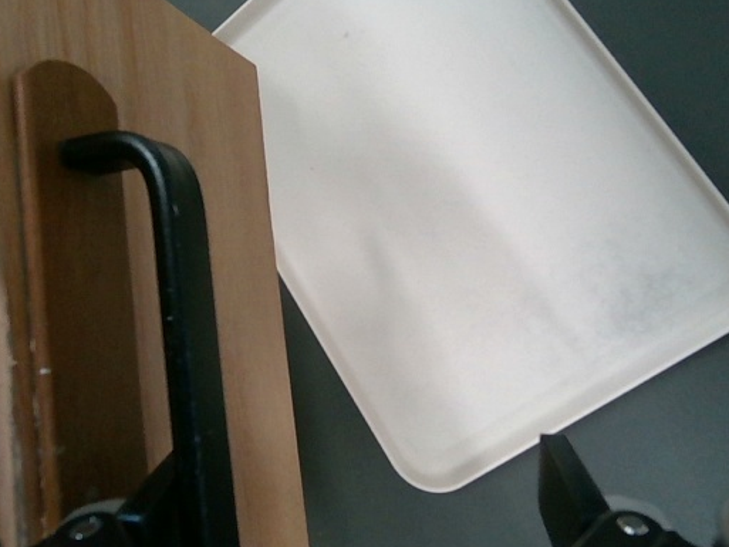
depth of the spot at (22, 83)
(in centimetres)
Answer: Depth: 14.3 cm.
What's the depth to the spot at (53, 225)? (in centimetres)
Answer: 14.4 cm, roughly.
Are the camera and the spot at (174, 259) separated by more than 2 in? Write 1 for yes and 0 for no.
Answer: 1
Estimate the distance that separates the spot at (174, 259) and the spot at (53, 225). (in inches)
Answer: It comes to 1.6 in.
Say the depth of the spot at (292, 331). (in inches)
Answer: Approximately 16.5 in.
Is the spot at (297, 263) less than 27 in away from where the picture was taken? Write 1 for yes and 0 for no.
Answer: 1
